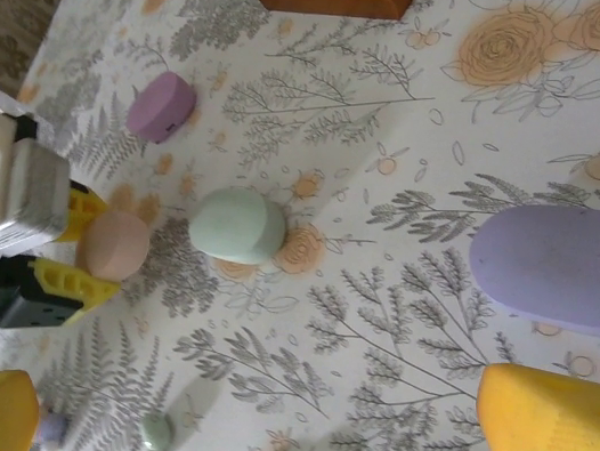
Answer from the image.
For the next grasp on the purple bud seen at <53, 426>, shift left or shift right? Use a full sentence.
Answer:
Horizontally, the purple bud seen at <53, 426> is offset from the gripper to the left.
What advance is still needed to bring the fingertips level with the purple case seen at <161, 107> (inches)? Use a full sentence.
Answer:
The purple case seen at <161, 107> lies ahead of the gripper tips, along the gripper axis, by 10.7 in.
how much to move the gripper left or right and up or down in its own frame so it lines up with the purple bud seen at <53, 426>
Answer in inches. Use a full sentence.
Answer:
Aligning the claw with the purple bud seen at <53, 426> in the gripper's own frame takes 5.6 in left and 7.7 in down.
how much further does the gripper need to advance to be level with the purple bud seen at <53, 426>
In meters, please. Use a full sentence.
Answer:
The approach-axis offset between the TCP and the purple bud seen at <53, 426> is 0.155 m.
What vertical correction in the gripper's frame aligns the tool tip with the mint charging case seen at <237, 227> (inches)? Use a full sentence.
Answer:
For the arm to point straight at the mint charging case seen at <237, 227>, its up/down shift in gripper coordinates is 1.4 in down.
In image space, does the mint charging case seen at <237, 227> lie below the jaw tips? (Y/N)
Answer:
N.
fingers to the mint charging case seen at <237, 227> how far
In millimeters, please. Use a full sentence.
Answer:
Distance from the claw tips to the mint charging case seen at <237, 227> is estimated at 154 mm.
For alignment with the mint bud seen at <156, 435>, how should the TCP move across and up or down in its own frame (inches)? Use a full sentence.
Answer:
Aligning the claw with the mint bud seen at <156, 435> in the gripper's own frame takes 2.1 in left and 5.6 in down.
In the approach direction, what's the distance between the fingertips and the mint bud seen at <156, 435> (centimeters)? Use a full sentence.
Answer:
The forward distance from the fingertips along the tool axis to the mint bud seen at <156, 435> is 10.5 cm.
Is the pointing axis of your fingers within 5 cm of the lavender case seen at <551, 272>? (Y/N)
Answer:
N.
